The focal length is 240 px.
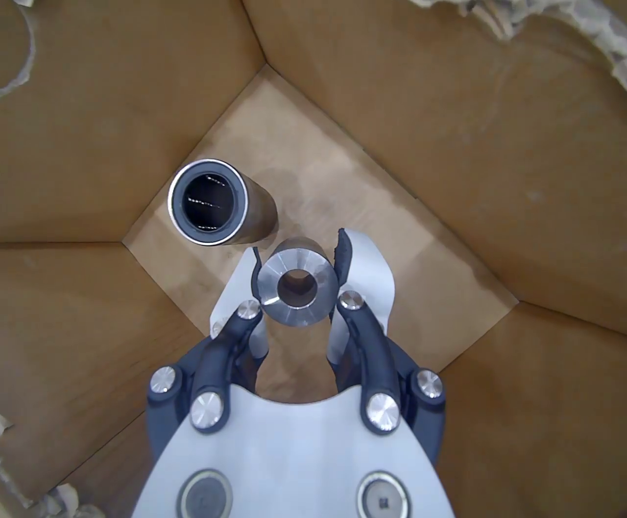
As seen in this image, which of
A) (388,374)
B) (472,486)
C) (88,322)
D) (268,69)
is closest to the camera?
(388,374)

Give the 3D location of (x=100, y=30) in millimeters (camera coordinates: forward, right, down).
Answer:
(101, -97, -104)

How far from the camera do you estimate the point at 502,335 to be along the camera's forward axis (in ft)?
0.52

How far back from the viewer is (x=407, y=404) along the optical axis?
2.64 inches

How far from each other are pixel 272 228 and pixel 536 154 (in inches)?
6.49

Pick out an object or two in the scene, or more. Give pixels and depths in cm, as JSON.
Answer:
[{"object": "taller metal sleeve", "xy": [209, 201], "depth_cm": 15.1}, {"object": "short silver metal cylinder", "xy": [298, 294], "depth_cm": 10.3}]

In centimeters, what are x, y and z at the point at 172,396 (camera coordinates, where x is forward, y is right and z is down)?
(6.6, -3.8, 4.4)

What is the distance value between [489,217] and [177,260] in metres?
0.24

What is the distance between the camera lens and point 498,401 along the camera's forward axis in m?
0.12

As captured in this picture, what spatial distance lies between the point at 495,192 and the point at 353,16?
0.318ft

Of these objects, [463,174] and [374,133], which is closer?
[463,174]

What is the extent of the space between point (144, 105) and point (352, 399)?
0.652 ft

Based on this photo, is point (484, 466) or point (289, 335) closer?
point (484, 466)

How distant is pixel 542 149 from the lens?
0.07 metres

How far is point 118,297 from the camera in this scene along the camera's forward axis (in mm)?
179

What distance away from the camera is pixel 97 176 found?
16.0cm

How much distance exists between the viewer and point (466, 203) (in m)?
0.13

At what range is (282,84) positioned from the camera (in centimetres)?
19.7
